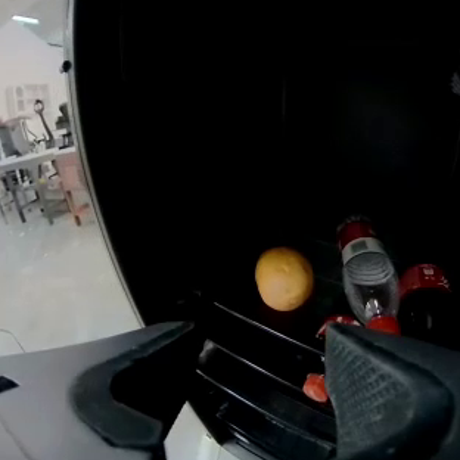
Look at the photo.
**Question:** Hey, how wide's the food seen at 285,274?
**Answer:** Width-wise, the food seen at 285,274 comes in at 6.5 cm.

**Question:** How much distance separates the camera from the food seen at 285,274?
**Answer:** The food seen at 285,274 sits 23.7 cm from the camera.

